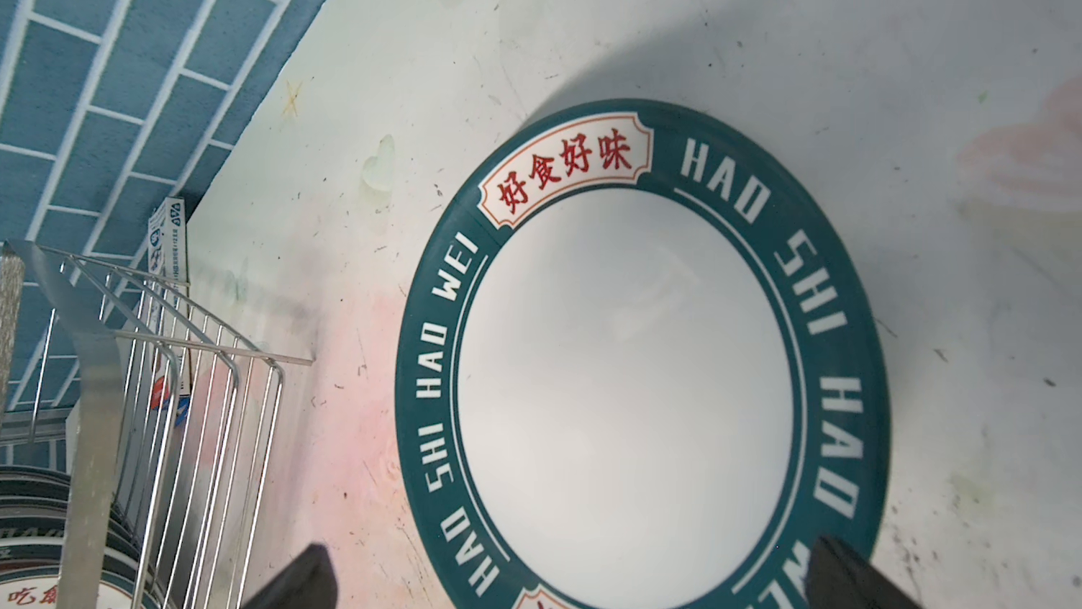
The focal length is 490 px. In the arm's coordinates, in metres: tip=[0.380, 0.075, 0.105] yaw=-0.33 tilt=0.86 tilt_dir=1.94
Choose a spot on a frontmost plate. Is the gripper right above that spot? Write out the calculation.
Frontmost plate: at (642, 398)
Spot straight below the gripper: (699, 490)
Gap right in the image ≈ -0.019 m
Gap up in the image ≈ 0.025 m
Image right, in the arm's axes = (cos(yaw), sin(yaw)) = (cos(-0.33), sin(-0.33)) = (0.946, -0.324)
Image up, in the arm's axes = (-sin(yaw), cos(yaw)) = (0.324, 0.946)
Move = gap right × image right + gap up × image up = -0.019 × (0.946, -0.324) + 0.025 × (0.324, 0.946) = (-0.010, 0.030) m
New position = tip + move = (0.380, 0.075) + (-0.010, 0.030) = (0.370, 0.105) m
Length of the move = √((-0.010)² + 0.030²) = 0.032 m
Lined up (within 0.02 m)? 0.032 ≥ 0.02, so no
